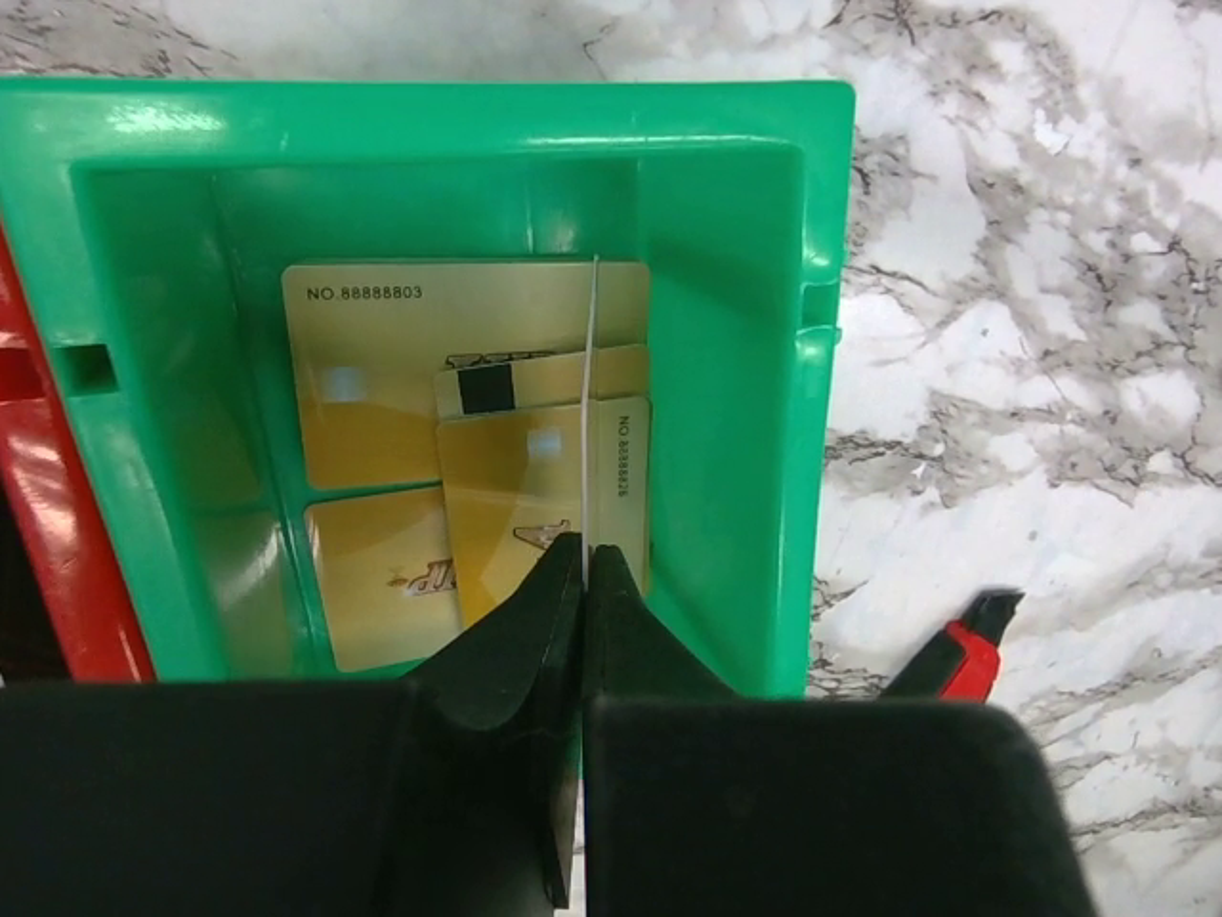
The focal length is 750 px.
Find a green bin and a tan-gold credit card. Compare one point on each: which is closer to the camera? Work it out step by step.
Green bin: at (159, 201), depth ~ 12.2 cm
Tan-gold credit card: at (384, 562), depth ~ 20.3 cm
Compare the depths: 12.2 < 20.3
Closer to the camera: green bin
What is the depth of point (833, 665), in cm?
27.7
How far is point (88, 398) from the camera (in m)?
0.102
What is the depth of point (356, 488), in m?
0.192
